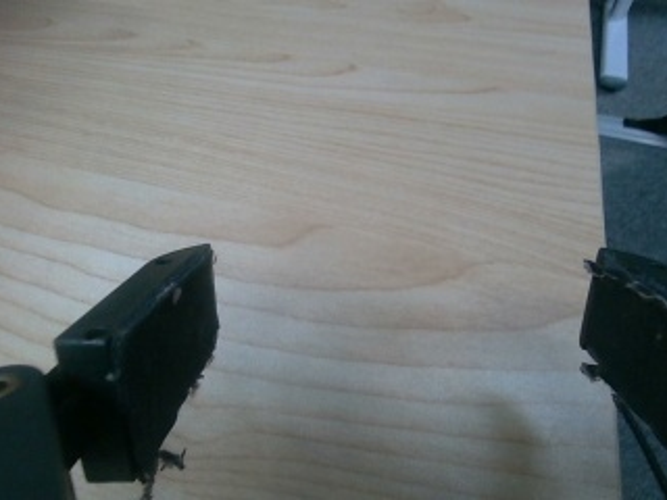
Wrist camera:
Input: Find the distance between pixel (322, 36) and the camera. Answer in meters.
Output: 0.231 m
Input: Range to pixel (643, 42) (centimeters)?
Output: 142.8 cm
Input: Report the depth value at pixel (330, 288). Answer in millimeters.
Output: 140 mm
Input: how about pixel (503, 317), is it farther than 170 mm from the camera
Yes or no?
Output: no
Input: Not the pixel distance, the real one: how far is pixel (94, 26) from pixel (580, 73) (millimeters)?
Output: 247 mm
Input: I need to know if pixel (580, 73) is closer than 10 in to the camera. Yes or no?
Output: yes
